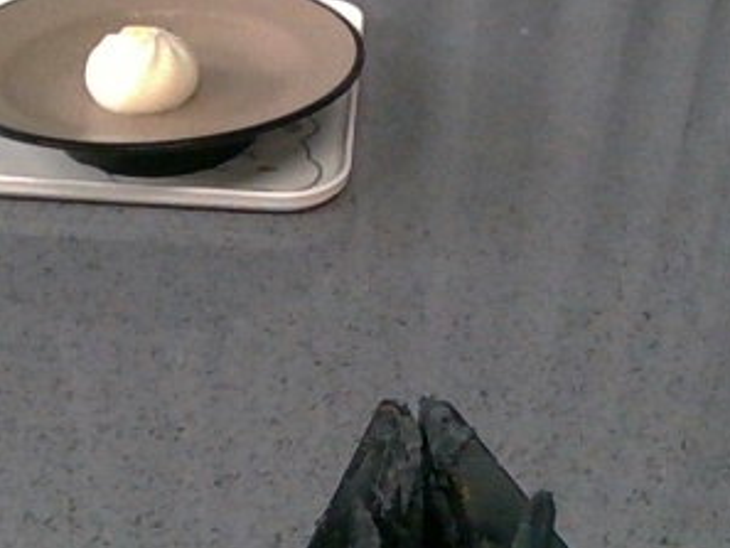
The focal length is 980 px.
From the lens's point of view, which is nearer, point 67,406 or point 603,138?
point 67,406

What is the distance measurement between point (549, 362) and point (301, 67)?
22.2cm

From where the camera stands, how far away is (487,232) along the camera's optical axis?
464mm

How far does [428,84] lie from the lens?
597 millimetres

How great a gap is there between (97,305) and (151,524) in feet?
0.389

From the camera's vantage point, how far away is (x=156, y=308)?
40.5cm

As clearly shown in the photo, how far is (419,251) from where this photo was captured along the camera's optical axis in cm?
44.9

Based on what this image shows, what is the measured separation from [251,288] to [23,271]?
0.101 m

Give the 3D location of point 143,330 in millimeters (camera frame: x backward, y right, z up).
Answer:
(-393, -89, -23)

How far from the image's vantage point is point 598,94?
0.597 m

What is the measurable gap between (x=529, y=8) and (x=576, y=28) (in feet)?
0.147

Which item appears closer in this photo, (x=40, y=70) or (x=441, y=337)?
(x=441, y=337)

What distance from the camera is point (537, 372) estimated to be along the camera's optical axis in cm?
38.5

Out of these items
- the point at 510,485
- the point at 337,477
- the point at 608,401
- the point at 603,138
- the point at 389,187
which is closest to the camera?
the point at 510,485

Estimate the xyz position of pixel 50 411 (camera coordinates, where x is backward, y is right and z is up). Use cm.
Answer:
(-35.4, -11.5, -5.0)

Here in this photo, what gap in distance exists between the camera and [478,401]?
0.371m

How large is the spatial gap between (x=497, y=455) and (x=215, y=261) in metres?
0.157

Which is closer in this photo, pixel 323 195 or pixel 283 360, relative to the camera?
pixel 283 360

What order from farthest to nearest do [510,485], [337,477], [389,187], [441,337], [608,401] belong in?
[389,187] > [441,337] > [608,401] > [337,477] > [510,485]

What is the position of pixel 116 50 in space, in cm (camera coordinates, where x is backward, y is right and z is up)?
(-48.6, -12.6, 11.4)

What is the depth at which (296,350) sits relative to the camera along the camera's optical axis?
1.274 ft

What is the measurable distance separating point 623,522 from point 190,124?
11.10 inches

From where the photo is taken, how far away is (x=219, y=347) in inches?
15.25
